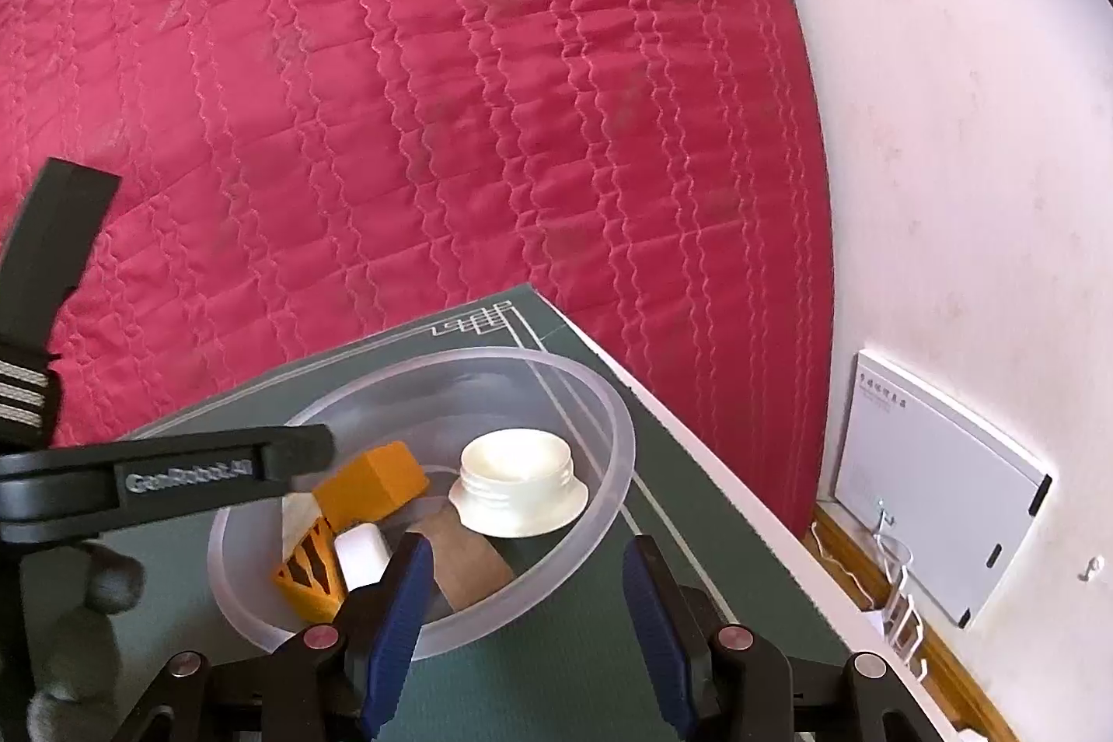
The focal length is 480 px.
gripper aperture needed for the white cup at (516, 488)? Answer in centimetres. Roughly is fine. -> approx. 6 centimetres
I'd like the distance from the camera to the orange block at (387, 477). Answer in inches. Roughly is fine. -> approx. 9 inches
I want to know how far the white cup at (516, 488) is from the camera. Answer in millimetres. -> approx. 198 millimetres
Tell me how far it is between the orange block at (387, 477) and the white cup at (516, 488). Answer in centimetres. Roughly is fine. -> approx. 7 centimetres
